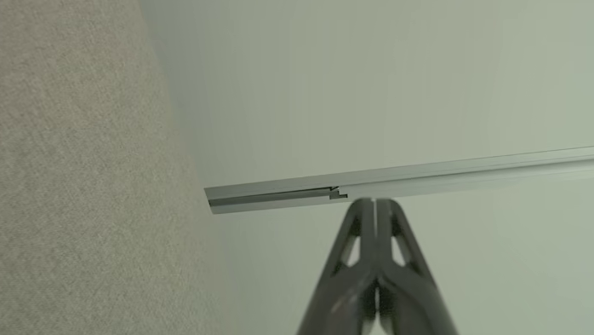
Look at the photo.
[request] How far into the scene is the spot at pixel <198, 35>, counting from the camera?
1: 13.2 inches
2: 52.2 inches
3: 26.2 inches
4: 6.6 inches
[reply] 3
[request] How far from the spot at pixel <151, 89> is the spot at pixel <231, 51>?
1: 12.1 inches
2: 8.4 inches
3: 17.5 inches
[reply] 1
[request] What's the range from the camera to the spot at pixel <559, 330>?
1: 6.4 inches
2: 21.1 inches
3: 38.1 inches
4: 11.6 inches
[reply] 3
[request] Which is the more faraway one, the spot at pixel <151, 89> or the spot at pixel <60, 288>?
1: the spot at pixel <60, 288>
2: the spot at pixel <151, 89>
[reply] 2
